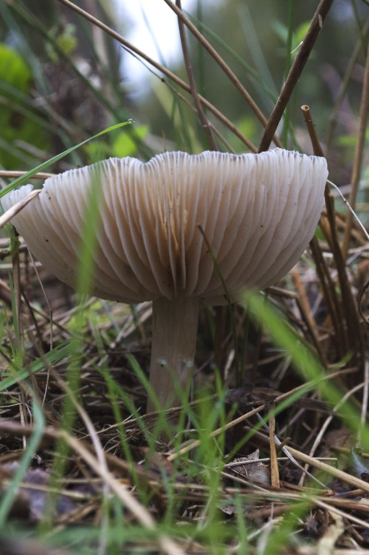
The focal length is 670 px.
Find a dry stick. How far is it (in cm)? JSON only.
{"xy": [336, 250], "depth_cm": 17.4}
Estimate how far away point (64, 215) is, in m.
0.143
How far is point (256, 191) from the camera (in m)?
0.142
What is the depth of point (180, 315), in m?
0.168
